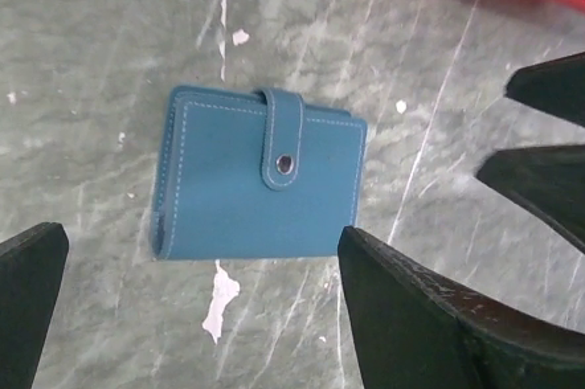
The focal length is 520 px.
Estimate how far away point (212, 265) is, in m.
0.257
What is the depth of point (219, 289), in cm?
26.1
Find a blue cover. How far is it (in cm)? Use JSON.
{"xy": [258, 171], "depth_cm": 23.6}
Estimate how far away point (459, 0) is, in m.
0.308
